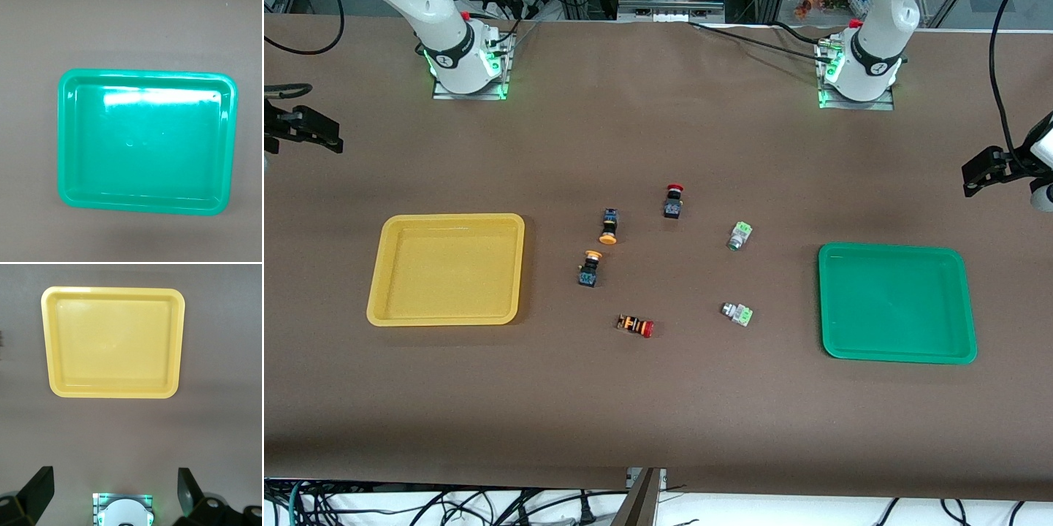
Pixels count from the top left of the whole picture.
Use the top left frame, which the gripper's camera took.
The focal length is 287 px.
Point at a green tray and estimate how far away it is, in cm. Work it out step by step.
Position in the image: (147, 142)
Opposite edges: (58, 138), (233, 145)
Size in pixels = √((233 − 58)² + (145 − 138)²) = 175 px
Actual size ≈ 32.8 cm
Depth = focal length × actual size / size in pixels = 287 × 32.8 / 175 = 53.8 cm
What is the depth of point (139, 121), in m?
0.56
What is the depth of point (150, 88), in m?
0.54
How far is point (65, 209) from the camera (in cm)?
59.3
